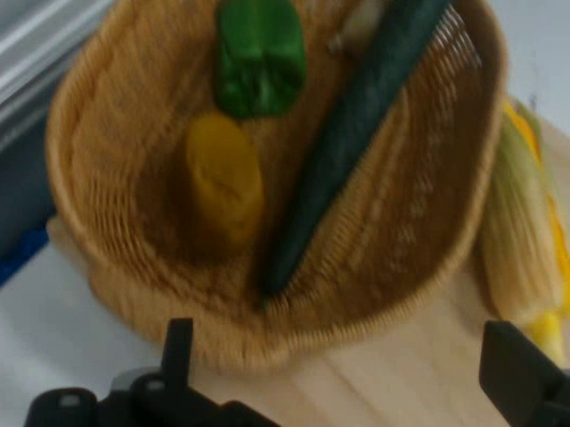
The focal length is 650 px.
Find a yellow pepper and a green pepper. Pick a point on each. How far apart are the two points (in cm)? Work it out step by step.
Yellow pepper: at (224, 184), depth: about 39.4 cm
Green pepper: at (258, 50), depth: about 44.2 cm
Gap in the image plane: about 9.7 cm
Depth gap = 44.2 - 39.4 = 4.8 cm
Distance = sqrt(gap in the image plane^2 + depth gap^2) = sqrt(9.7^2 + 4.8^2) = 10.8 cm
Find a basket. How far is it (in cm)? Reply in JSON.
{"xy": [152, 275], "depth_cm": 41.7}
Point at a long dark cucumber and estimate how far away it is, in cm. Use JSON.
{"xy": [355, 125], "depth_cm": 41.8}
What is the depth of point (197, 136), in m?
0.413
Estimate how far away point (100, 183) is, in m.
0.431
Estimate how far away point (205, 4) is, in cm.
52.6
